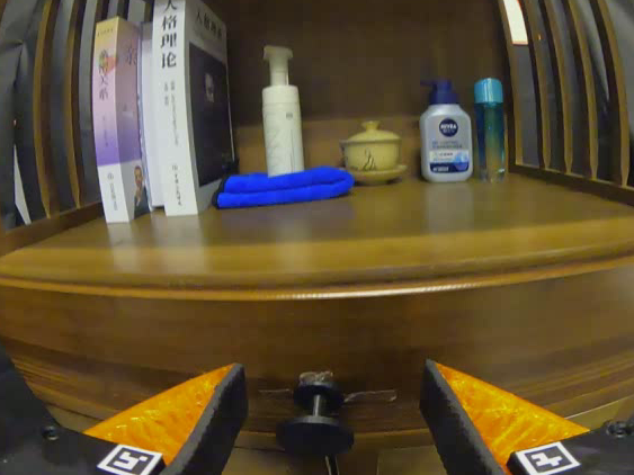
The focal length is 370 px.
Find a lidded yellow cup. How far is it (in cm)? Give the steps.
Location: (372, 149)
Edge pixels: (341, 158), (401, 148)
Size in the image = √((401 − 341)² + (158 − 148)²) = 61 px
Real size ≈ 7.1 cm
Distance = focal length × real size ÷ size in the image = 370 × 7.1 ÷ 61 = 43.1 cm
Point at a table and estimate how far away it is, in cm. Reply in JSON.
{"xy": [398, 239], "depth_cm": 22.0}
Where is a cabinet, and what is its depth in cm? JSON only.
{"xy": [341, 301], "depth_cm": 16.6}
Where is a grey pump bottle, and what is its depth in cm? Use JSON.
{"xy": [446, 134], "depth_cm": 40.0}
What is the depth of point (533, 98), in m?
0.415
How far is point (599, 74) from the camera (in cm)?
26.5
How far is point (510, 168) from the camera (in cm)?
48.3
